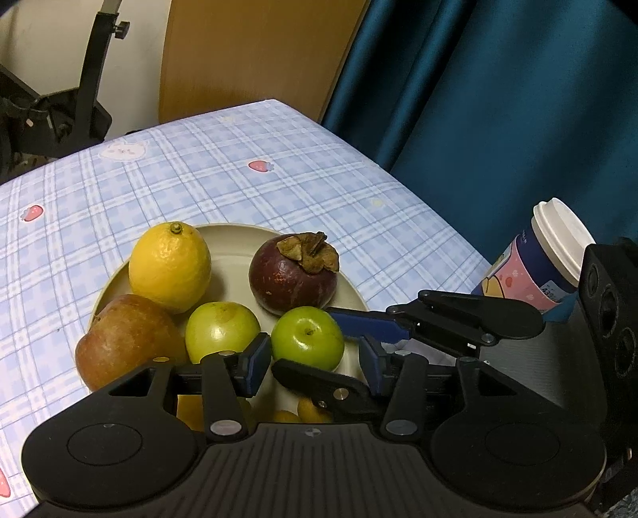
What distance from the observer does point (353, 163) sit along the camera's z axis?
0.389 m

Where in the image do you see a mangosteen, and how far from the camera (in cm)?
(293, 275), 17.1 cm

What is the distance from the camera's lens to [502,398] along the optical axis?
6.1 centimetres

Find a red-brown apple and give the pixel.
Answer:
(124, 343)

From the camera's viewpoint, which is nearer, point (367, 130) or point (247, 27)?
point (247, 27)

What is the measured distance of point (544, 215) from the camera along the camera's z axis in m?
0.183

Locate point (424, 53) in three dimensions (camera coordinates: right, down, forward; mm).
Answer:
(172, -337, 355)

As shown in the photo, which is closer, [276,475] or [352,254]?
[276,475]

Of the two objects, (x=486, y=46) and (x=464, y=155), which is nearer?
(x=486, y=46)

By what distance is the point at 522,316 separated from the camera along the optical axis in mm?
141

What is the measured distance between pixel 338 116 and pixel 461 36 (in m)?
0.284

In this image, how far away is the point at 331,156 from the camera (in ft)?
1.251

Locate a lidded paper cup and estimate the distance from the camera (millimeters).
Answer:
(538, 263), 185 millimeters

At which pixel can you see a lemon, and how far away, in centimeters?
[170,267], 14.3 centimeters

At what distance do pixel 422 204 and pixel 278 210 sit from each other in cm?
20.9

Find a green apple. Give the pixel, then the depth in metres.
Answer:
[307,339], 0.144 metres

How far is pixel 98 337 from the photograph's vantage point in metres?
0.103

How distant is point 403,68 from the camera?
407 mm

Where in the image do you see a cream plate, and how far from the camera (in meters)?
(351, 289), 0.217 meters

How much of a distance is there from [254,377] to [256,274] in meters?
0.084

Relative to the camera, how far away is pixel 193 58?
0.360 meters

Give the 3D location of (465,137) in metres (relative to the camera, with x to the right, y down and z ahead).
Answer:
(0.209, -0.180, 0.346)

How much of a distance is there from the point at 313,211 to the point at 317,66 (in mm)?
321
